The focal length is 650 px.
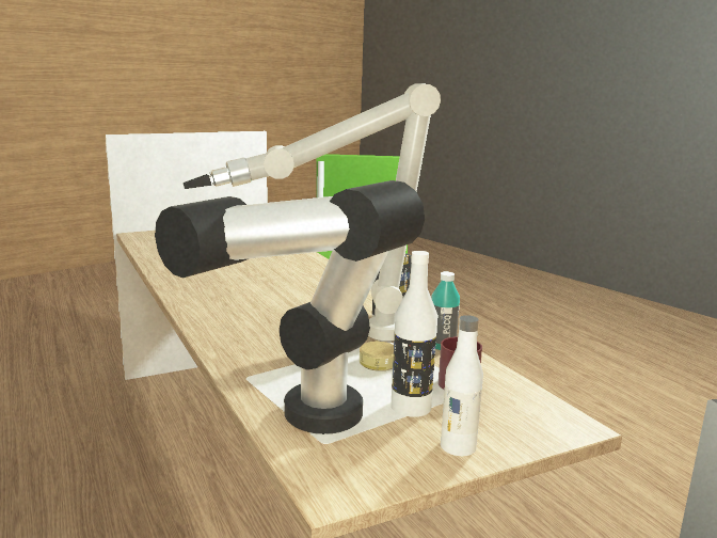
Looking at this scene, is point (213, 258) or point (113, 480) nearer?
point (213, 258)

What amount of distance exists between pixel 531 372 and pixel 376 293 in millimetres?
1539

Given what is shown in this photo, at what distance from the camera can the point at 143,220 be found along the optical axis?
2.471m

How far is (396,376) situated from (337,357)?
13.4 centimetres

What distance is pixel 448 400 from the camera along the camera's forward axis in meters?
1.073

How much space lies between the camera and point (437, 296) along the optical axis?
4.831 feet

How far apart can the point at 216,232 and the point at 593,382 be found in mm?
2203

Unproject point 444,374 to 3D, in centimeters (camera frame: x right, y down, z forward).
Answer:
(17.0, 20.8, 130.2)

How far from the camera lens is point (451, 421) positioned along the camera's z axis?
1076 millimetres

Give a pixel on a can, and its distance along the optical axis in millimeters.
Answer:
(377,355), 1371 millimeters

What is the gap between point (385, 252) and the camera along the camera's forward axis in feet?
3.391

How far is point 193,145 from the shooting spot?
8.153 feet

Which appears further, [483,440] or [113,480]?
[113,480]

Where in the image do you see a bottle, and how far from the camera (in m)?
[414, 344], 1.162 m

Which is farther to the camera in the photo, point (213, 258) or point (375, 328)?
point (375, 328)

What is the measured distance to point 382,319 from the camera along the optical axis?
60.39 inches

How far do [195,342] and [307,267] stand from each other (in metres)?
0.657

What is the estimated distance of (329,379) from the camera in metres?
1.134

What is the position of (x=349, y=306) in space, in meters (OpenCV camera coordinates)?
(-0.015, 0.062, 1.074)
